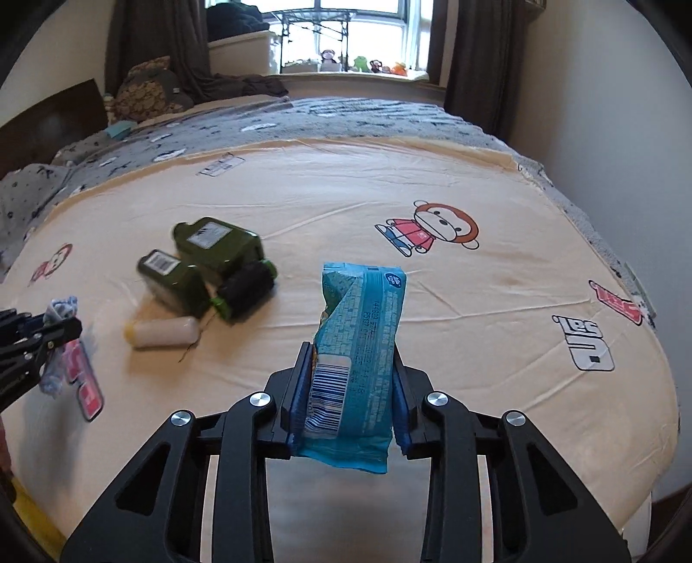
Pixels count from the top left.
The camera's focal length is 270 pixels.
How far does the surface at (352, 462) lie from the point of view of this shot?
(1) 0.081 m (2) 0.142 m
1
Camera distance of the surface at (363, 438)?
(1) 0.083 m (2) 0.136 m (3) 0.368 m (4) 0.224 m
1
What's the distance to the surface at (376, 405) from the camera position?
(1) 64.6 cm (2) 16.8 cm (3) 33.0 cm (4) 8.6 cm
4
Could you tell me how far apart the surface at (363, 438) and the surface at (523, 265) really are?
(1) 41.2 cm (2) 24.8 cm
2
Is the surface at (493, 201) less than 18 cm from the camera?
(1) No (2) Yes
1
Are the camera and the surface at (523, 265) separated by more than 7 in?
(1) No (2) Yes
2
